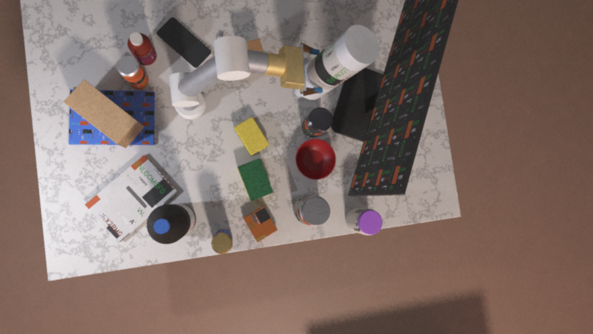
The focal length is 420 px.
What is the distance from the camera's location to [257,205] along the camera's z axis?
1.193m

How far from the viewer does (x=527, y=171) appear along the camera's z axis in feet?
7.067

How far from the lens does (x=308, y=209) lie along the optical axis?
3.534 feet

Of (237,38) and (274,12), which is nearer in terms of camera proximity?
(237,38)

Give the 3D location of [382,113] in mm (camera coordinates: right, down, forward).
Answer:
(215, -134, 1043)

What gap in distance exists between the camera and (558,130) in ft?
7.221

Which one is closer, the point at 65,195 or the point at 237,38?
the point at 237,38

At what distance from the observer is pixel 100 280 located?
1800 millimetres

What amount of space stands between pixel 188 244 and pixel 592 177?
2151 mm

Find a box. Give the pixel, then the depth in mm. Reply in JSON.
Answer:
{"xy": [260, 224], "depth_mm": 1163}

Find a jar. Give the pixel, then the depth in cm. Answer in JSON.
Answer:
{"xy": [312, 210], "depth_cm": 107.8}

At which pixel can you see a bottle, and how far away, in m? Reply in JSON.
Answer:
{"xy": [141, 48], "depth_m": 1.077}

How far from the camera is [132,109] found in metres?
1.149

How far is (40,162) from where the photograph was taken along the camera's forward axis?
1.113m

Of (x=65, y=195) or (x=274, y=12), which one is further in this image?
(x=274, y=12)

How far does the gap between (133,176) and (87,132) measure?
0.564 feet

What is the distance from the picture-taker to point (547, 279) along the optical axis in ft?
6.969

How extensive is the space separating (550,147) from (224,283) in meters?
1.803

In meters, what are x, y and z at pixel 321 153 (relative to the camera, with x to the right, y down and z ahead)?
(0.073, -0.040, 1.229)

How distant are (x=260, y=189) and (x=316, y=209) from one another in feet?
0.585
